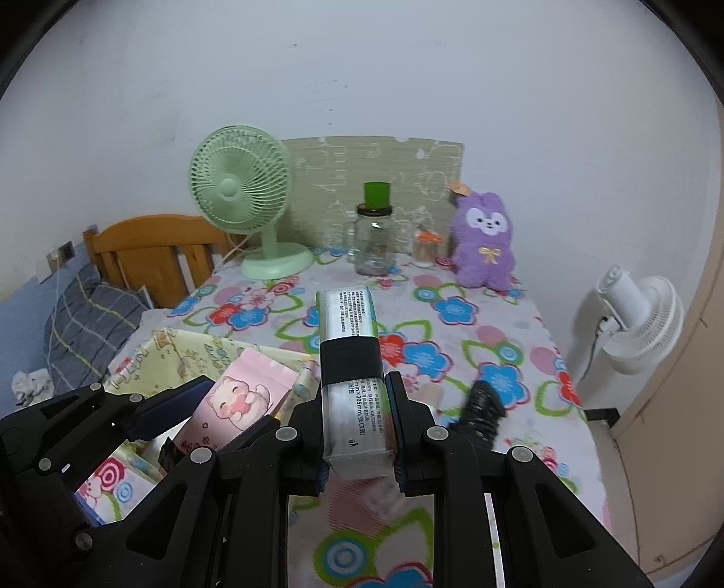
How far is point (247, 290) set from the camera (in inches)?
20.91

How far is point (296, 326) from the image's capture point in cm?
43.3

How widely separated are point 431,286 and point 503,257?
16.2cm

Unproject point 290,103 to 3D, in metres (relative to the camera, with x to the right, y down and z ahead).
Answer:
(-0.161, -0.485, 0.508)

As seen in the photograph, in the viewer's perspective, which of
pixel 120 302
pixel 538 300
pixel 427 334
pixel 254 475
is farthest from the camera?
pixel 120 302

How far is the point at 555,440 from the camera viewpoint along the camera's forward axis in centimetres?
24.2

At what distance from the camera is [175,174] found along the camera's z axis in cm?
63.9

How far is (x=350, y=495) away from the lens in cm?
21.8

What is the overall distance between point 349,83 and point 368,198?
0.295 m

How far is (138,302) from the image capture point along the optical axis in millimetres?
794

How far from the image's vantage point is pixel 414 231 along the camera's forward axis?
2.117ft

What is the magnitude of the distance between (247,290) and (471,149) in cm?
57.1

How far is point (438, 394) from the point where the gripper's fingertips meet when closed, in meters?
0.198

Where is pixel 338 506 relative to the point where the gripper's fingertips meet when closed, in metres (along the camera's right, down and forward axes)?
(-0.021, 0.143, 0.080)

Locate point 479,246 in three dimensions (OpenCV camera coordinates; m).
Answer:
(0.237, -0.125, 0.505)

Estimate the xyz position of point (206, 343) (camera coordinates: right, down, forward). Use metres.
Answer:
(-0.158, 0.035, 0.257)

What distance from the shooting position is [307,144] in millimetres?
566

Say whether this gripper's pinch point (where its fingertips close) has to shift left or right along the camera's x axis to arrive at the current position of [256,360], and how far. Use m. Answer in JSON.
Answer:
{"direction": "left", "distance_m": 0.059}

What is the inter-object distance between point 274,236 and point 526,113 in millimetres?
649

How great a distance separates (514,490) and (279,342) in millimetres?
384

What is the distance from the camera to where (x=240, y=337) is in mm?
411

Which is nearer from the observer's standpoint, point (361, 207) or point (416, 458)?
point (416, 458)

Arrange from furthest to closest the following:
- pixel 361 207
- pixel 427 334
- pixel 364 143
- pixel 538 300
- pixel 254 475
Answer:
pixel 538 300 → pixel 364 143 → pixel 361 207 → pixel 427 334 → pixel 254 475

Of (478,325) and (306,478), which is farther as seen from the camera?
(478,325)

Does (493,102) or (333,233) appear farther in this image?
(333,233)

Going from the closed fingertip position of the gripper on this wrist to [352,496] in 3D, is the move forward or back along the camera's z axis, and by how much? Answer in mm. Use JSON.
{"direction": "forward", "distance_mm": 88}

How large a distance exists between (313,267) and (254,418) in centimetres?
50.5
